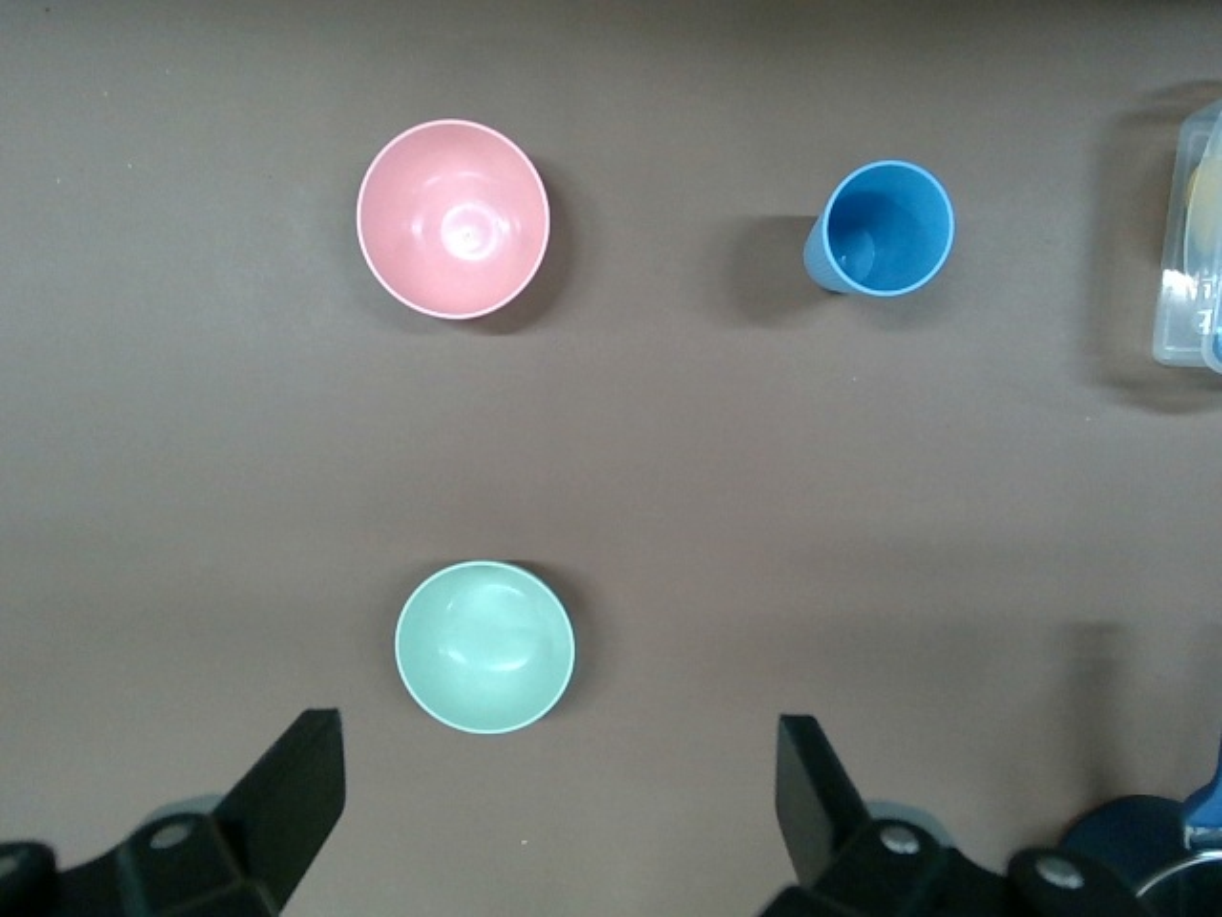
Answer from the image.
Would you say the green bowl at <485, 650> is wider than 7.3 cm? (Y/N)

Y.

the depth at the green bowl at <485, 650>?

Roughly 23.5 in.

